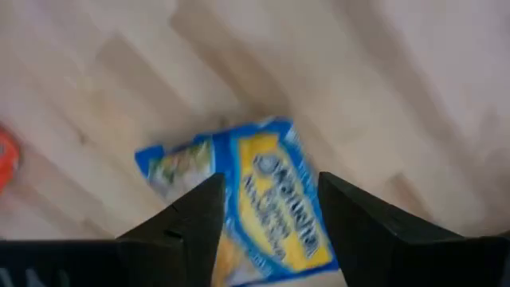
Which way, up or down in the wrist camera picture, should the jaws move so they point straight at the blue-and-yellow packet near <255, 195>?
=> Direction: down.
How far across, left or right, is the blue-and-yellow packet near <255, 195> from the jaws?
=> 0.9 cm left or so.
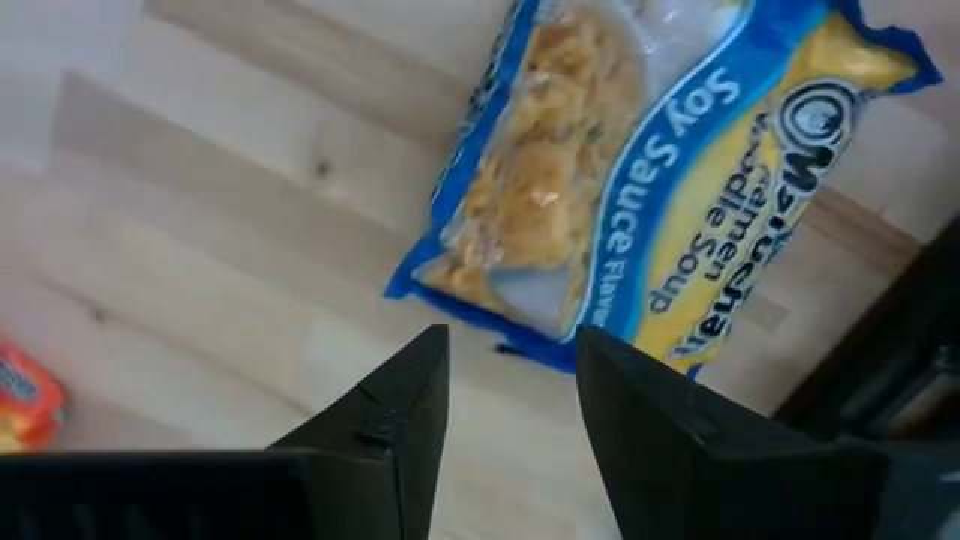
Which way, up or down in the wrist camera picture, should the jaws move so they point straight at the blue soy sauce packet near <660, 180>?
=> Direction: up.
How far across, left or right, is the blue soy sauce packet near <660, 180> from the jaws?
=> 4.0 cm right or so.
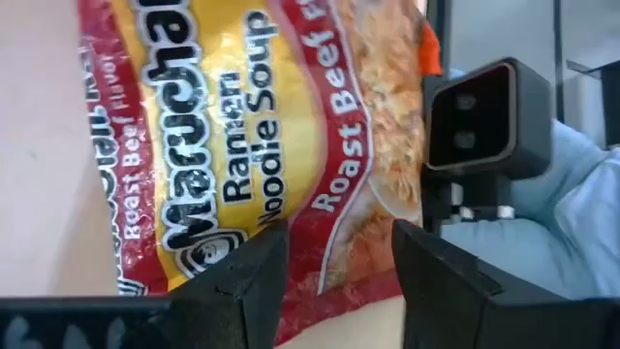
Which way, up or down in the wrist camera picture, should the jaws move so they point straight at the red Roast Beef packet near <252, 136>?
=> Direction: up.
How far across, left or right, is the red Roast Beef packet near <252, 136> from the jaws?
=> 2.7 cm left or so.
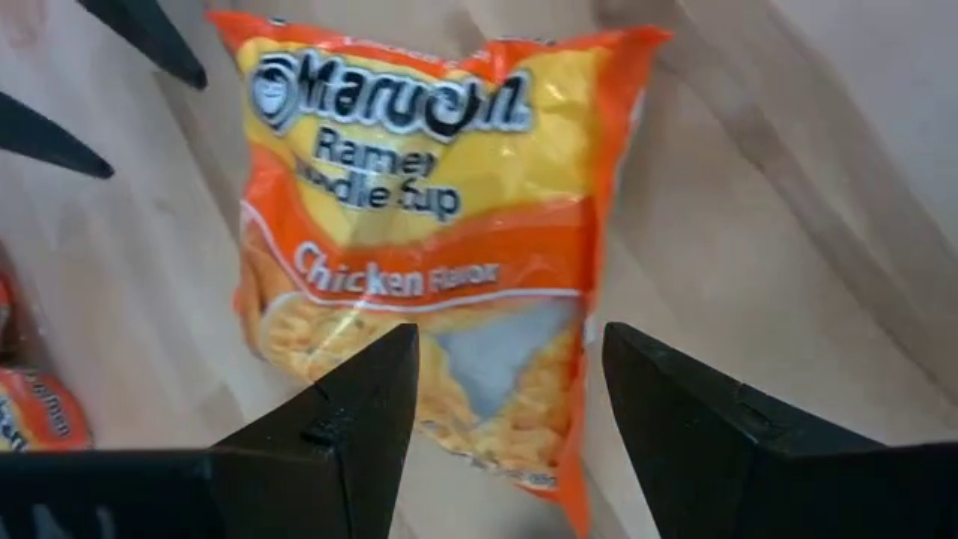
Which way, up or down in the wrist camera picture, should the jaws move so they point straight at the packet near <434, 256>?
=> Direction: up.
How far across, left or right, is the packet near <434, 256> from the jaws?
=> 2.1 cm left or so.
